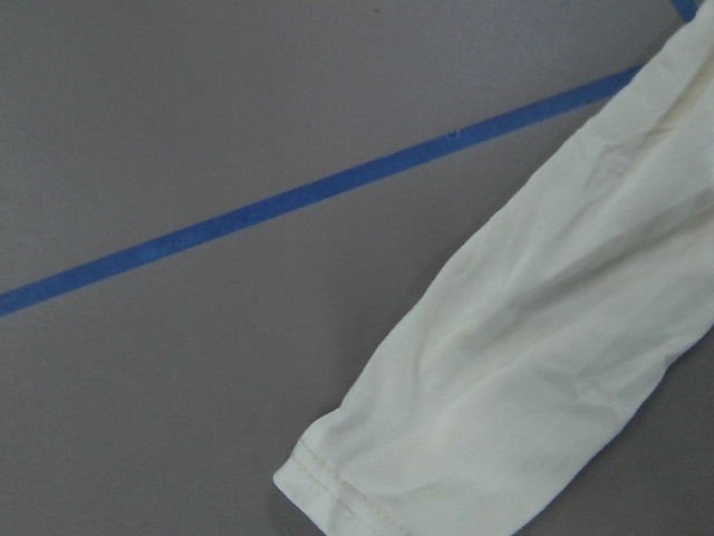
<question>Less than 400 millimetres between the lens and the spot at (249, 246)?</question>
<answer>yes</answer>
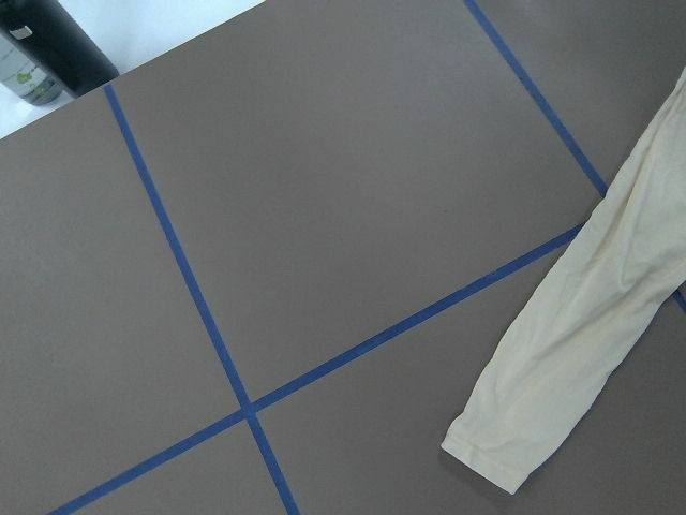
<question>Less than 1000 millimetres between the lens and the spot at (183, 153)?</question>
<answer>yes</answer>
